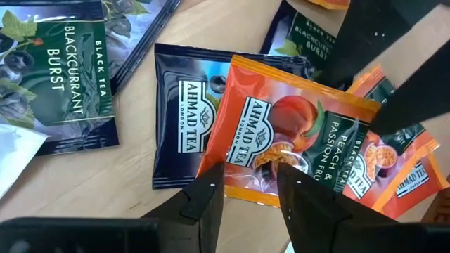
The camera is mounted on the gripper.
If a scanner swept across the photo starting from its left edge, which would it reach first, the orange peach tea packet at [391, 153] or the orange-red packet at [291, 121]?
the orange-red packet

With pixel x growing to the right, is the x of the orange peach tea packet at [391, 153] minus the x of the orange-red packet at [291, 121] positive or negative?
positive

